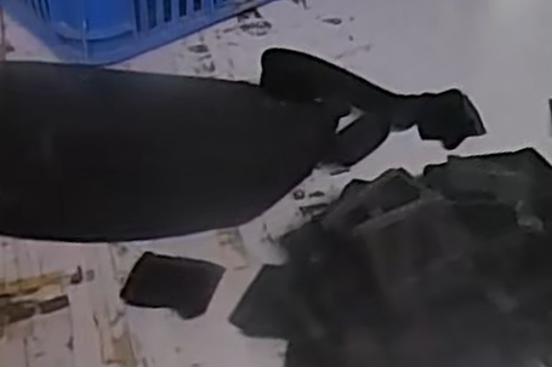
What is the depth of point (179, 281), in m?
0.492
